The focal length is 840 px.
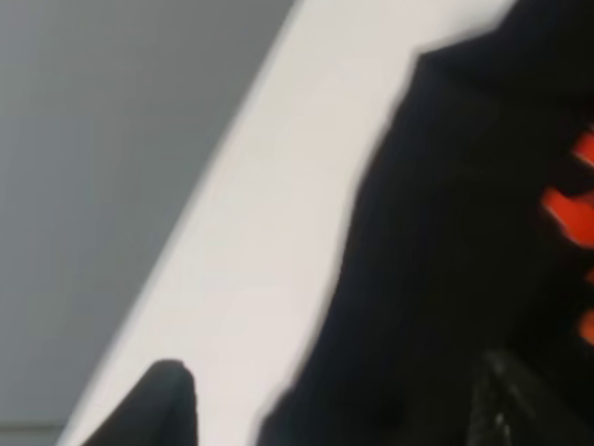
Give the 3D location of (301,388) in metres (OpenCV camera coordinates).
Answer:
(0.002, 0.055, 0.283)

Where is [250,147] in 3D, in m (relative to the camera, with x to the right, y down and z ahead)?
(-0.018, -0.030, 0.324)

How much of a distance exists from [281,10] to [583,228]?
0.28 m

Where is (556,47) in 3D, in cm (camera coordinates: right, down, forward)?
(7.8, -5.3, 25.2)

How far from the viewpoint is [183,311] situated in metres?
0.33

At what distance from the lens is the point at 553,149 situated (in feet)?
0.80

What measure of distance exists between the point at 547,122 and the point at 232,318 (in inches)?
5.27

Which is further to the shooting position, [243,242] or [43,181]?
[43,181]

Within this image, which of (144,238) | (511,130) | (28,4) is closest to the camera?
(511,130)

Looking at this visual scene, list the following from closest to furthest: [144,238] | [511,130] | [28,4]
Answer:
[511,130] → [28,4] → [144,238]

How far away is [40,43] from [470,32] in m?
0.21

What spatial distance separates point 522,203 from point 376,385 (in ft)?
0.24

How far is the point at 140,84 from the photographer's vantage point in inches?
17.00

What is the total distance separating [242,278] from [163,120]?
168 mm

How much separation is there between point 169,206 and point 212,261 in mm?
169

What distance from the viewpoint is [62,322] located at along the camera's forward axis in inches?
18.66

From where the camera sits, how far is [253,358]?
30.2 centimetres

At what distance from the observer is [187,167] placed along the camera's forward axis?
1.577 feet

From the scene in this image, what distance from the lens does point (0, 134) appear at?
15.45 inches

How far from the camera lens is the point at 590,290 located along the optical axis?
0.23 meters

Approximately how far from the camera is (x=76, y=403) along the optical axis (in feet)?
1.69

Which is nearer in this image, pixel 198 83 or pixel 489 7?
pixel 489 7

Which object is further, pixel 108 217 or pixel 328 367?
pixel 108 217
